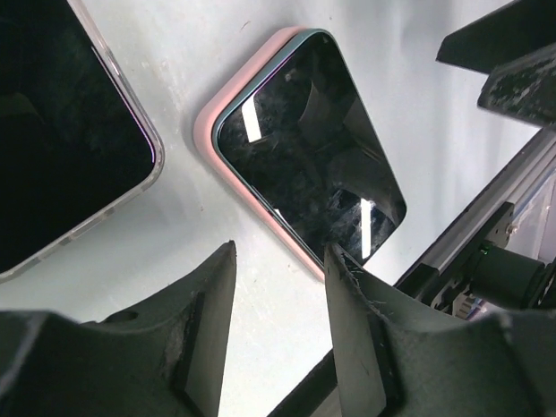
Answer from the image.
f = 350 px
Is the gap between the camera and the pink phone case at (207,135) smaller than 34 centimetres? yes
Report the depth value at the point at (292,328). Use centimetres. 22.7 centimetres
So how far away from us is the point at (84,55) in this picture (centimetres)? 10.6 centimetres
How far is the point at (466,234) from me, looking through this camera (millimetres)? 379 millimetres
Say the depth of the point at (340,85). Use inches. 6.5 inches
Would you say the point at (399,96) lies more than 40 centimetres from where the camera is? no
